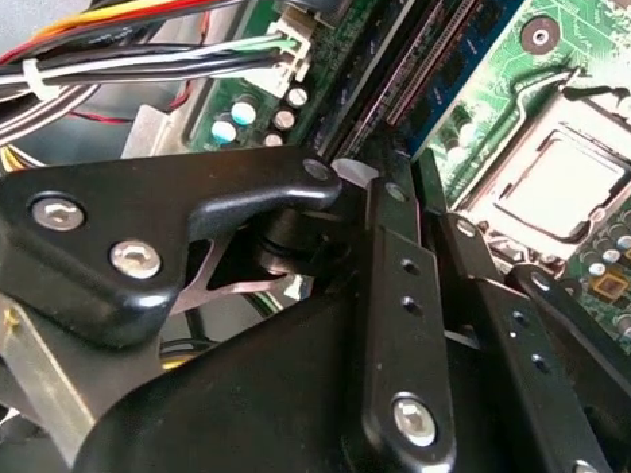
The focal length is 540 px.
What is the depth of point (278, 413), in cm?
6.7
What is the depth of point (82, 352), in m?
0.069
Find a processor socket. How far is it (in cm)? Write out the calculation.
Location: (577, 163)
Edge pixels: (504, 235), (620, 120)
Span in the image = √((620 − 504)² + (235 − 120)²) = 163 px
Actual span ≈ 5.5 cm
Distance from the camera = focal length × actual span / span in the image = 540 × 5.5 / 163 = 18.2 cm
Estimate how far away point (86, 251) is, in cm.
7.0
